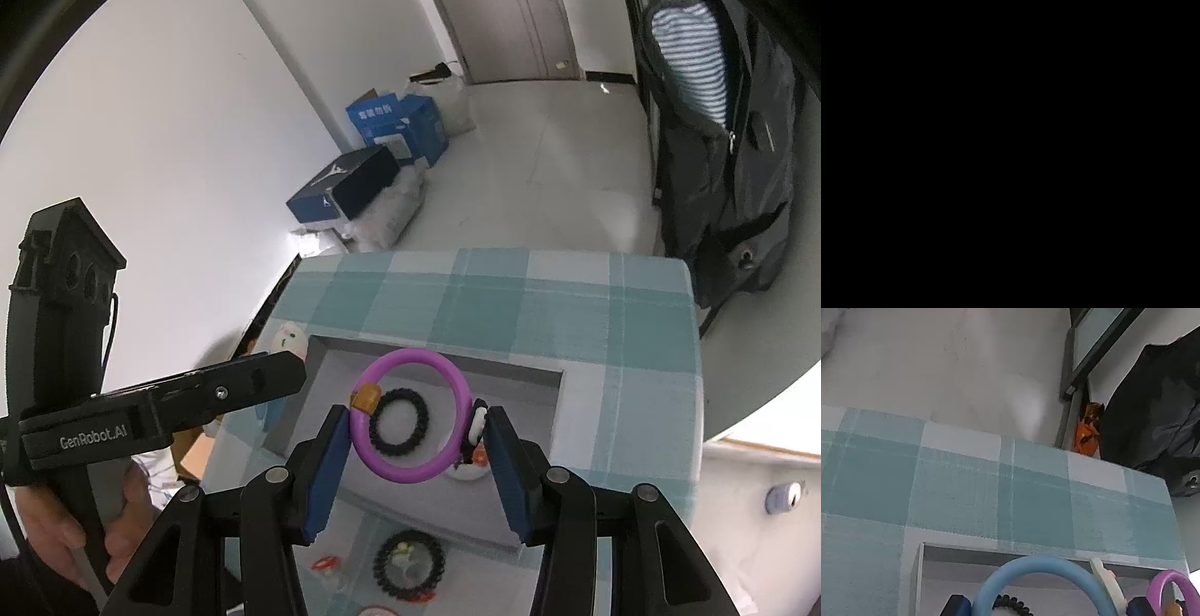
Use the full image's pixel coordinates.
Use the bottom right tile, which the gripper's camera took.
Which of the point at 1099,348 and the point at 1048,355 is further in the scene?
the point at 1048,355

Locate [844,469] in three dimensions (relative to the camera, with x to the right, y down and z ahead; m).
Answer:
(-0.128, 0.000, 0.221)

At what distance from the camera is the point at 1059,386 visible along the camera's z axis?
119.7cm

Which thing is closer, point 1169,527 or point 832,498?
point 832,498

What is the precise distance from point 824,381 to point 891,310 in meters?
0.49

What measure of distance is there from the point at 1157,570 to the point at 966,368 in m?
0.98

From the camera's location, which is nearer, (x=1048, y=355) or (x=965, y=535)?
(x=965, y=535)

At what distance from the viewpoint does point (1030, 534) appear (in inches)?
9.92

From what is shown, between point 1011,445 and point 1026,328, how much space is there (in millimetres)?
1261

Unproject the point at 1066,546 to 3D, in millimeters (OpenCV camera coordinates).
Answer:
(47, 72, 258)

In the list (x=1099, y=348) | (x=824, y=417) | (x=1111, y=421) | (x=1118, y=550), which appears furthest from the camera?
(x=1099, y=348)

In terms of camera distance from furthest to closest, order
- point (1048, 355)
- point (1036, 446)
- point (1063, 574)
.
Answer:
point (1048, 355), point (1036, 446), point (1063, 574)

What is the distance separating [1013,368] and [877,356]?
494mm

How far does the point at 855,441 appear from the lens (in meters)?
0.24

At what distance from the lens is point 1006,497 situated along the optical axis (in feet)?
0.86

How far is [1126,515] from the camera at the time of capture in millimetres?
307

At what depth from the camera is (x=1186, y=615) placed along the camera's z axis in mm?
145

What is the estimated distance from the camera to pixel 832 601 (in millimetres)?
166

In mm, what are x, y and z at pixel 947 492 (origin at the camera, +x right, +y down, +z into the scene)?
(-50, 22, 245)

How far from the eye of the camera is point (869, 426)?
0.25m

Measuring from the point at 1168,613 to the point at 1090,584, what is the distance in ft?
0.16

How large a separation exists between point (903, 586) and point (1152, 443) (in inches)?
16.62

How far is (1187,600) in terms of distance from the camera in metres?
0.14
